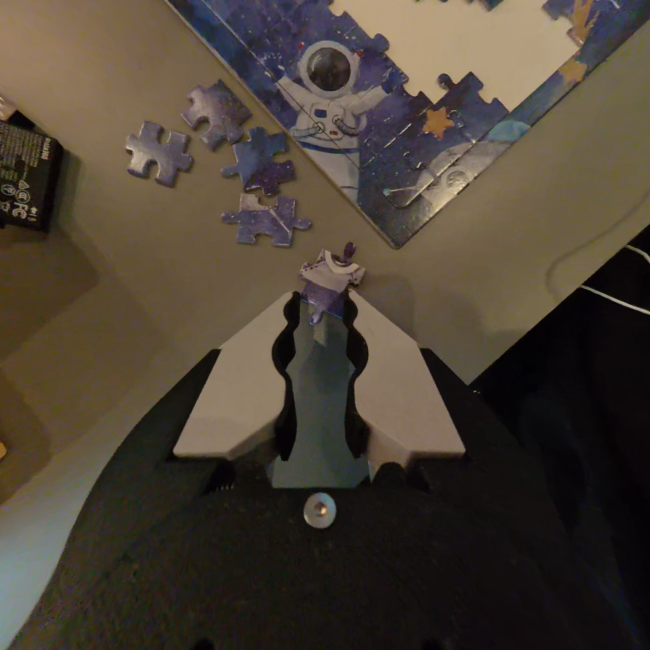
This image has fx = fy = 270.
[request] What distance is the spot at <573, 12> from the camera at?
a. 6 inches
b. 12 inches
[reply] a.
[request] which is nearer, the spot at <515, 443> or the spot at <139, 326>
a. the spot at <139, 326>
b. the spot at <515, 443>
[reply] b.
[request] How much distance separates the camera from the spot at <643, 284>?
a. 12 inches
b. 56 inches
c. 26 inches
d. 6 inches
[reply] d.
[request] The spot at <525, 391> — depth?
a. 9 inches
b. 6 inches
[reply] b.
